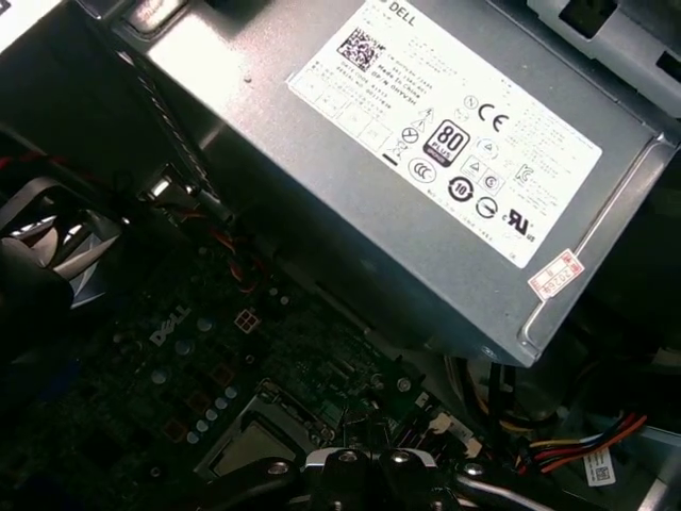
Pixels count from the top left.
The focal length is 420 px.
Q: Is the camera more than 0.3 m away from the grey power-supply box located at (x=425, y=159)? Reply YES or NO.
A: NO
Q: Depth reading at the spot at pixel (x=411, y=425)?
A: 0.235 m
Q: Give me the range from the camera to the spot at pixel (x=579, y=149).
A: 0.116 m
